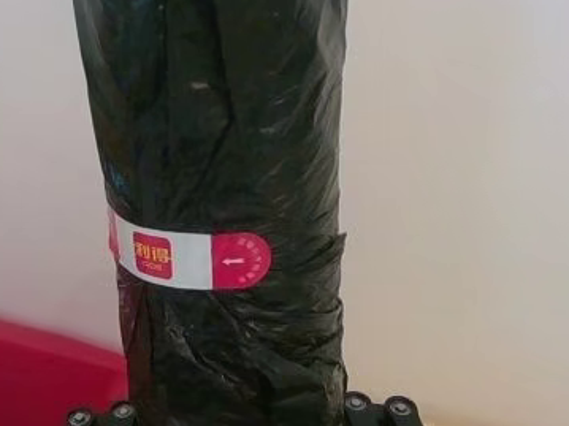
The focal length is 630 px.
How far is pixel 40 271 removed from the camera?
31.0 centimetres

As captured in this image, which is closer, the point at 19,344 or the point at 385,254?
the point at 385,254

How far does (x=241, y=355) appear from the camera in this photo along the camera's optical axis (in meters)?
0.11

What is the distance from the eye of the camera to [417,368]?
0.944ft

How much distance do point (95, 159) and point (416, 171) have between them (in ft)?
0.46

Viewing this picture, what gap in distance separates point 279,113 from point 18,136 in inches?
8.90

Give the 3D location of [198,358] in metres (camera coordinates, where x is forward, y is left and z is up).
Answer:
(0.109, 0.015, -0.026)

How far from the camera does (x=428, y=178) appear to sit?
0.25 meters

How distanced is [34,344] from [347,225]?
6.47 inches

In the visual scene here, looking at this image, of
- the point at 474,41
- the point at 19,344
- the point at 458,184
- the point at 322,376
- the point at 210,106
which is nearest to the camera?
the point at 210,106

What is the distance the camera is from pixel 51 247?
0.994 ft

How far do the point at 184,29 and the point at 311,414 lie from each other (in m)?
0.07

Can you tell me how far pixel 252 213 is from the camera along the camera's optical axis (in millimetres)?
99

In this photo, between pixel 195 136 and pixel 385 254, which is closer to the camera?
pixel 195 136

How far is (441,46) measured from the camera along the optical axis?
0.23 meters

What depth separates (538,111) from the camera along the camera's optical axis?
0.23 m

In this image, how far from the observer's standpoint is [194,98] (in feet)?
0.30

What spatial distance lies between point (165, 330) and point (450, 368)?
20.5 centimetres

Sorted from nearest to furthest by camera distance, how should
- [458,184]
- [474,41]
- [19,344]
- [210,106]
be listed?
[210,106], [474,41], [458,184], [19,344]

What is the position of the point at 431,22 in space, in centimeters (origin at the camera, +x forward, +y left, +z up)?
(22.9, -5.2, 6.7)

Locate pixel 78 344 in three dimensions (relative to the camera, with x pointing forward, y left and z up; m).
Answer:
(0.303, 0.103, -0.066)

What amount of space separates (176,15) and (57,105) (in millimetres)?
206

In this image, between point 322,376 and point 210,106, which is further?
point 322,376
